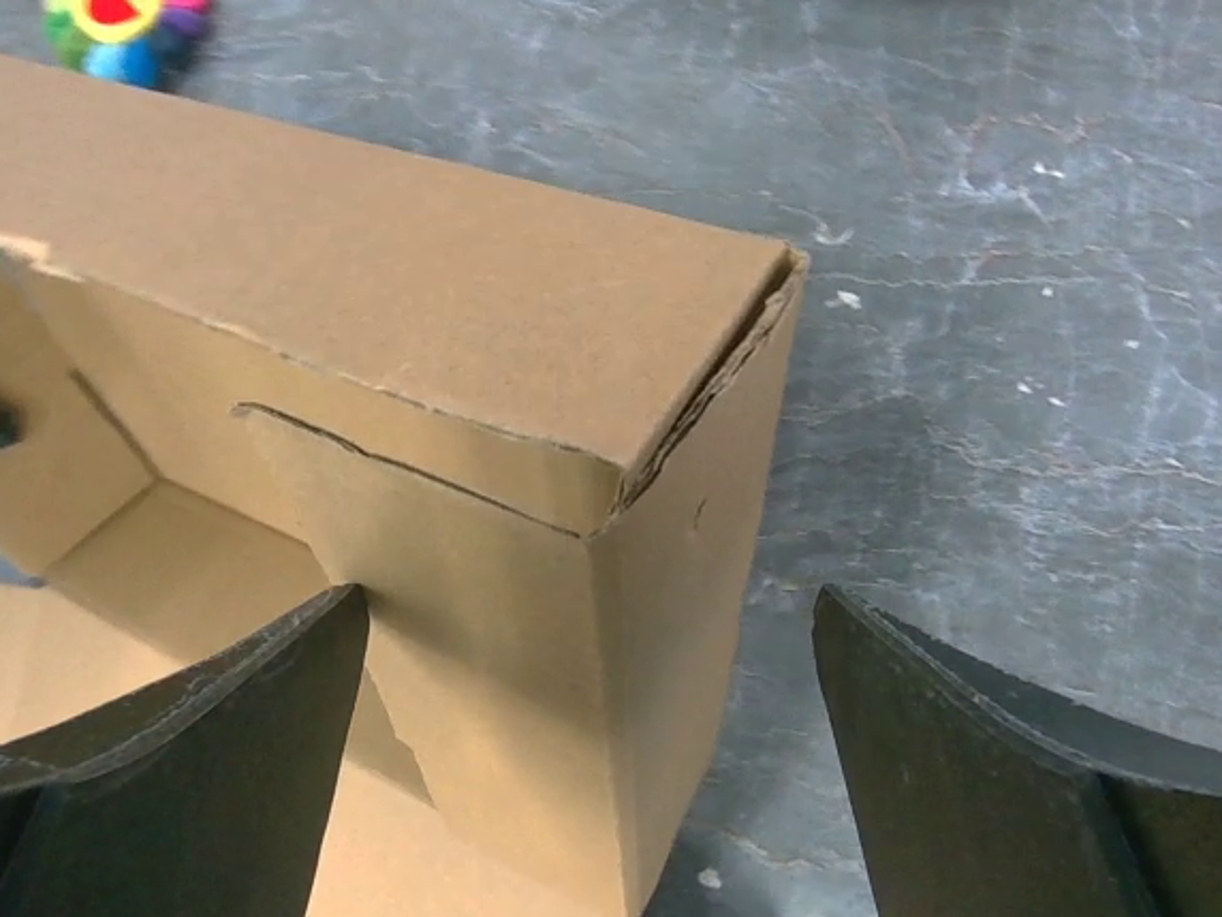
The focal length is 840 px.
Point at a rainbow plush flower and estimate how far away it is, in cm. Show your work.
Location: (116, 26)
Edges: (45, 30), (206, 30)
Apparent span = 206 - 45 = 161 px
True span ≈ 7.1 cm
Distance = focal length · true span / apparent span = 840 · 7.1 / 161 = 37.0 cm
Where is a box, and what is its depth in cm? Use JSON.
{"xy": [306, 360], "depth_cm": 10.9}
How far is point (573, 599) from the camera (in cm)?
11.7
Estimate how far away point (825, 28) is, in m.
0.302
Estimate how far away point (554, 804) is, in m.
0.191
